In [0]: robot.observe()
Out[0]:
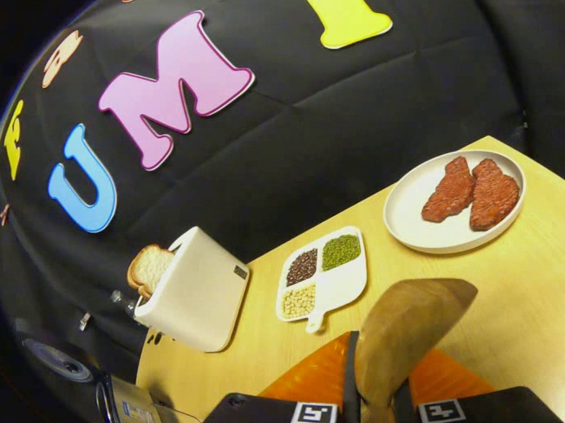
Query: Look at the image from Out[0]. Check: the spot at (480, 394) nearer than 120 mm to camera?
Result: yes
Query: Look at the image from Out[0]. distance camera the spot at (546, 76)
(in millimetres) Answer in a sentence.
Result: It's 292 mm away.
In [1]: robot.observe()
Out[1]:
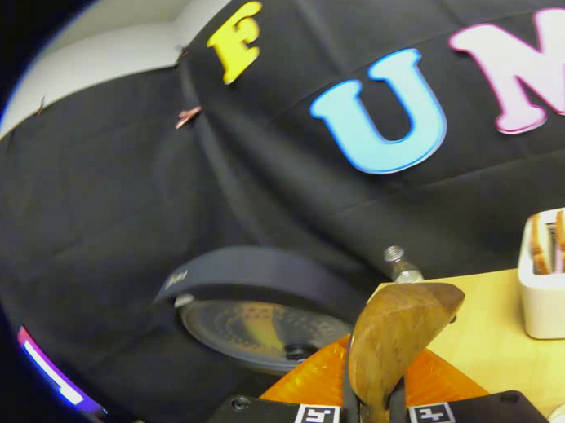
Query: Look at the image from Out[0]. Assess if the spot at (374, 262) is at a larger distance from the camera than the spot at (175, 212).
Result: no
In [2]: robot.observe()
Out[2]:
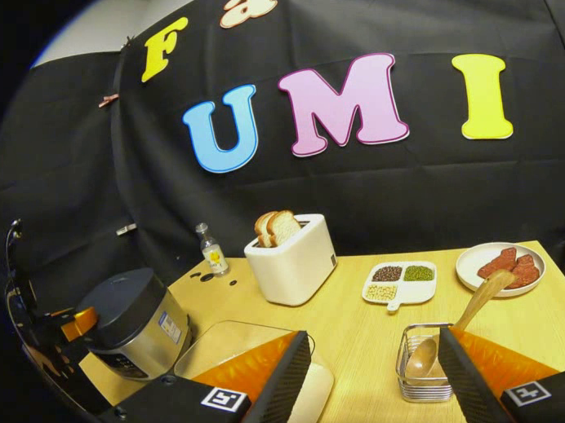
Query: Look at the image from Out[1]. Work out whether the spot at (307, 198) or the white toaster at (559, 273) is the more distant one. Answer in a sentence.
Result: The spot at (307, 198) sits farther back.
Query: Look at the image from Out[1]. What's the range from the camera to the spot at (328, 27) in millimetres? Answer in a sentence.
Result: It's roughly 555 mm from the lens.
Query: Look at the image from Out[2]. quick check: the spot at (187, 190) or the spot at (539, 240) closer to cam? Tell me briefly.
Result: Closer: the spot at (539, 240)
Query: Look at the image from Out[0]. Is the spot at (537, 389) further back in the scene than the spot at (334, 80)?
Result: no
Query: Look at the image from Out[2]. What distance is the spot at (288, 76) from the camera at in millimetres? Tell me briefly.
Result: Roughly 697 mm from the viewpoint.
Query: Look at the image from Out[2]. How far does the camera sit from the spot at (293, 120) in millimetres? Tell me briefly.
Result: Roughly 750 mm.
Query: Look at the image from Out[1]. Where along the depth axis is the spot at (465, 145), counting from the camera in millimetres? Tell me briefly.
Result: Roughly 443 mm.
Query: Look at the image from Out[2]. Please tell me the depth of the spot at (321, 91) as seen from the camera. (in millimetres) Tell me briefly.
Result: Roughly 680 mm from the viewpoint.
